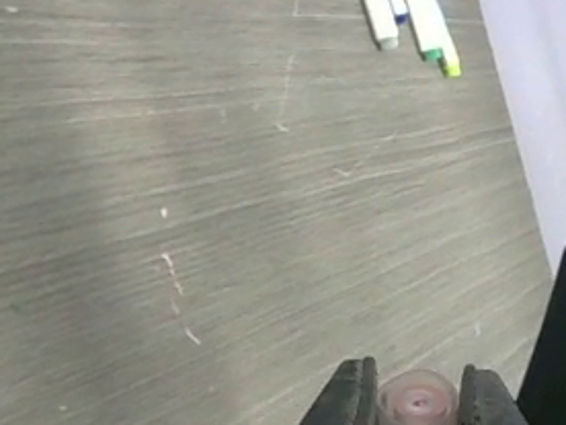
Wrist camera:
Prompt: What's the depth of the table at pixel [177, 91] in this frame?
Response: Roughly 39.1 cm

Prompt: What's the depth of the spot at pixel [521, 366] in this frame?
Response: Roughly 58.3 cm

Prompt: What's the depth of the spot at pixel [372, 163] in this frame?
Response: Roughly 49.7 cm

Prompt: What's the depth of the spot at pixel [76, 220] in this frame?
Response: Roughly 33.4 cm

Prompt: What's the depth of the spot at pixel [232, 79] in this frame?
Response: Roughly 42.0 cm

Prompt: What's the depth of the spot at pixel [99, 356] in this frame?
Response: Roughly 32.7 cm

